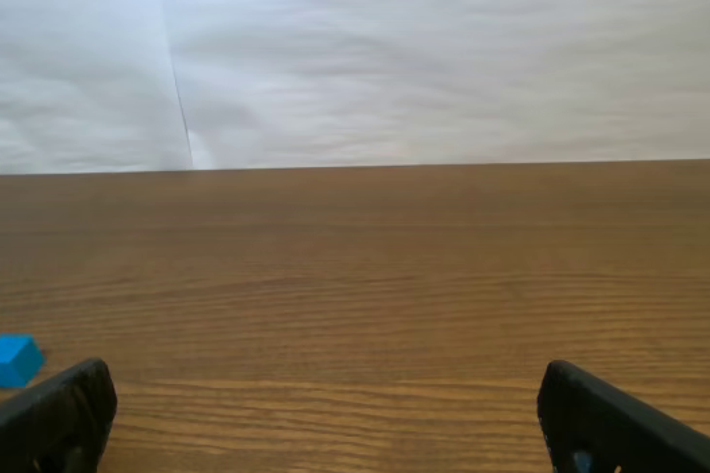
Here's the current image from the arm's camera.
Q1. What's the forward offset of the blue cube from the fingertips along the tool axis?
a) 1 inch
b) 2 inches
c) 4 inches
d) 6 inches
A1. d) 6 inches

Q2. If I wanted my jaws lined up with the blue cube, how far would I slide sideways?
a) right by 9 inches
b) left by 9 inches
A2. b) left by 9 inches

